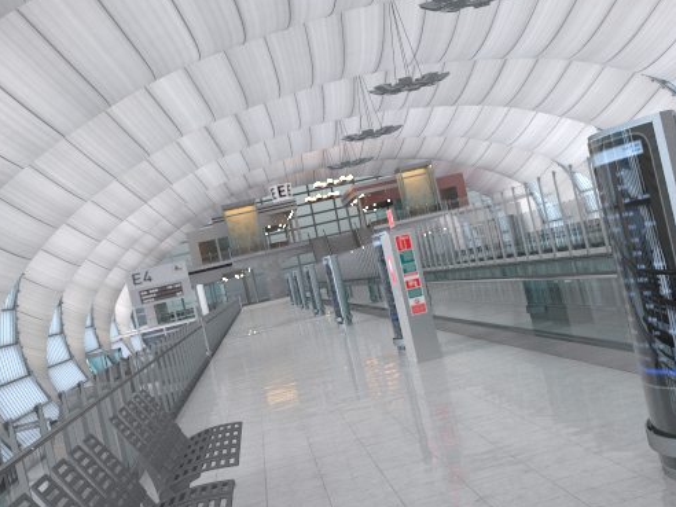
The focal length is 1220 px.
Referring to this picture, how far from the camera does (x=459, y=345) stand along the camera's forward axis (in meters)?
17.8

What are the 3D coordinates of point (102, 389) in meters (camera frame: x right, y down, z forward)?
(-2.12, 1.23, 11.27)

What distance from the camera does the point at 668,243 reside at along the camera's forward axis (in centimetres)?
588

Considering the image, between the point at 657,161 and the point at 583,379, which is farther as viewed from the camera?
the point at 583,379

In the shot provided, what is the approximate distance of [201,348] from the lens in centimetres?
2932

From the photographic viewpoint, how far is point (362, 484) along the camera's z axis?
844 cm

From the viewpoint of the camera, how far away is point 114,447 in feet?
36.0

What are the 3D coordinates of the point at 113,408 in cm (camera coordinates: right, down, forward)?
(-210, 146, 1170)

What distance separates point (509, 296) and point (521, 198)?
16.4ft

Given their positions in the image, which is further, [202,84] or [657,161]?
[202,84]

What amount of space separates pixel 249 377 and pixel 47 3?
23577 millimetres

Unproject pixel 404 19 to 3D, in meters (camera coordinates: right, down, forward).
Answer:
(3.43, -11.95, 62.24)

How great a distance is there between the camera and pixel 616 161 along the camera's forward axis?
242 inches

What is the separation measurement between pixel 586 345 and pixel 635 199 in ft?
20.5

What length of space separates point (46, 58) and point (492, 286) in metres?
29.8

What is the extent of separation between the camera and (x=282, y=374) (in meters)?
20.3

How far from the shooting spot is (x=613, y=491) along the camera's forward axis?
641cm

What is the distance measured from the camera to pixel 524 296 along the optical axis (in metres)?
14.9

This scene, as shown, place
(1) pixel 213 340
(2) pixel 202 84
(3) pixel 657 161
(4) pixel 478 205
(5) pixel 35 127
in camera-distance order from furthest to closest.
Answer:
1. (2) pixel 202 84
2. (5) pixel 35 127
3. (1) pixel 213 340
4. (4) pixel 478 205
5. (3) pixel 657 161

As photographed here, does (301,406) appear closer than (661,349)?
No

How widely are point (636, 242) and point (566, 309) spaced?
6.94m

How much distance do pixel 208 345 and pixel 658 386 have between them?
26.6 meters

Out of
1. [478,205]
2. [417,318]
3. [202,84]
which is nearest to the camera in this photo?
[417,318]
